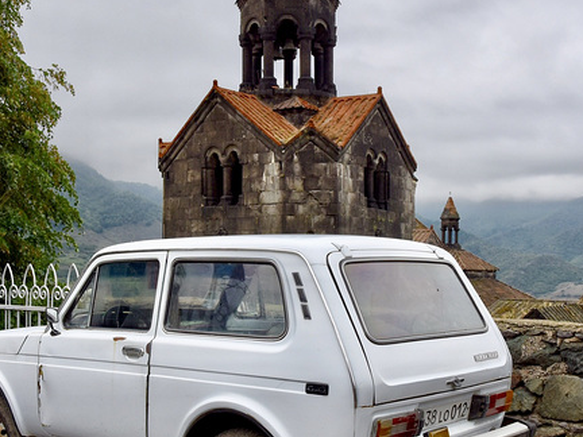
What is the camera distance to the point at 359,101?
102 ft

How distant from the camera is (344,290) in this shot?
429cm

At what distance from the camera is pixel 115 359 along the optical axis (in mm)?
5055

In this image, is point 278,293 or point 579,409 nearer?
point 278,293

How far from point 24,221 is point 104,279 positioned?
1587 centimetres

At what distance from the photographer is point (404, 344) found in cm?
433

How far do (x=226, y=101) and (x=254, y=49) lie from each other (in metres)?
3.34

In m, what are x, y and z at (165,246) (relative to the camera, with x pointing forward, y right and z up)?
(5.18, -0.82, -0.18)

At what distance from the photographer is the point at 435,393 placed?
434 centimetres

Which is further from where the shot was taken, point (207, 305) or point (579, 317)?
point (579, 317)

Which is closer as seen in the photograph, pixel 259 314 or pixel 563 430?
pixel 259 314

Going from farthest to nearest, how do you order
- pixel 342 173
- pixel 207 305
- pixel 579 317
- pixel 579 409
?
pixel 342 173 > pixel 579 317 > pixel 579 409 > pixel 207 305

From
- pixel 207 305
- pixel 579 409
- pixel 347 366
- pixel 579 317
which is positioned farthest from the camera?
pixel 579 317

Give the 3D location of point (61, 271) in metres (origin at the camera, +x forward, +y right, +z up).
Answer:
(32.89, -9.54, -2.22)

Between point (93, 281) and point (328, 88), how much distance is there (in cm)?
2720

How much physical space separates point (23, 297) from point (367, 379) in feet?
16.2

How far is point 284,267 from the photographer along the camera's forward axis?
4.42 meters

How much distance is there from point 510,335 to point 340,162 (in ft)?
72.5

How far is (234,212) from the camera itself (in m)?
29.8

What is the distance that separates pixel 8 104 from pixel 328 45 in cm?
1401

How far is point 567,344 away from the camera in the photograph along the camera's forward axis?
19.6 ft

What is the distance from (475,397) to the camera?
15.3ft

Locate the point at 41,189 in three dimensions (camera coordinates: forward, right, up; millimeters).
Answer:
(21378, -6716, 770)
